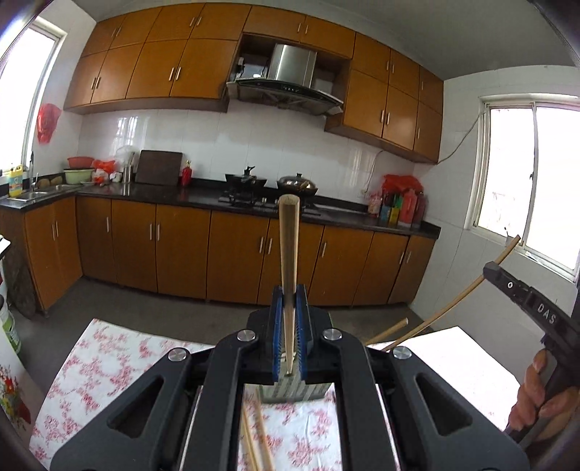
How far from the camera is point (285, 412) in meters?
0.31

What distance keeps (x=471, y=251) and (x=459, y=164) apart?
0.77 metres

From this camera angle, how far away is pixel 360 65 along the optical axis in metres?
1.35

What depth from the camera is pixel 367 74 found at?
1.38m

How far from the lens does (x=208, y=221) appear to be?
131.3cm

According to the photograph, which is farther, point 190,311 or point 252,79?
point 190,311

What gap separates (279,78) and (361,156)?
1.05 meters

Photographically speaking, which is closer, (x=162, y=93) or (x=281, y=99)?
(x=162, y=93)

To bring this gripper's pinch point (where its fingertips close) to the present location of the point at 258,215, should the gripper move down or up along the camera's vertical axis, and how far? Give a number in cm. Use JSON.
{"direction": "up", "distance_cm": 15.9}

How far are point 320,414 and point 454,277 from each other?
1765 millimetres

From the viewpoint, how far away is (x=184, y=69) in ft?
3.70

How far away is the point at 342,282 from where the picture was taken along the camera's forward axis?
1.65m

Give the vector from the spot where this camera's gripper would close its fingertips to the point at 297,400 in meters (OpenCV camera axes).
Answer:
(0.015, 0.274, 0.205)

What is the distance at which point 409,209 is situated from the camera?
178.3 centimetres

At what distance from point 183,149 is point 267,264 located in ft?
3.89

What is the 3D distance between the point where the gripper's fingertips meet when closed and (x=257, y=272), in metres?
1.39

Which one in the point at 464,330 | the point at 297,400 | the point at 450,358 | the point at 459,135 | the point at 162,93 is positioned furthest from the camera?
the point at 459,135

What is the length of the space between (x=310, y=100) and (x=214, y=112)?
813mm

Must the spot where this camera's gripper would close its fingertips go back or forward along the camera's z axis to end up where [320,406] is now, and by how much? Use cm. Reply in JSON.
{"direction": "forward", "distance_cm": 20.1}

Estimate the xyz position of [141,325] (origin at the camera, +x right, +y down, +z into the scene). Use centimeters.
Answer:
(-92.8, 56.3, 109.8)

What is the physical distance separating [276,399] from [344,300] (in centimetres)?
148.0

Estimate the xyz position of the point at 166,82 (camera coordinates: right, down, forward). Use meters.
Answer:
(-0.876, -1.092, 1.130)

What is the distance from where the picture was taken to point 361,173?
2.00 meters

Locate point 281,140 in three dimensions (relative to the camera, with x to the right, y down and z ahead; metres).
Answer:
(-0.067, -0.802, 1.776)

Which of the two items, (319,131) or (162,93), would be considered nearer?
(162,93)

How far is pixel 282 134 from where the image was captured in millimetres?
1761

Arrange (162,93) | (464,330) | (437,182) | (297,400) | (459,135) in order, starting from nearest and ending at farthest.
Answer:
(297,400) → (162,93) → (464,330) → (459,135) → (437,182)
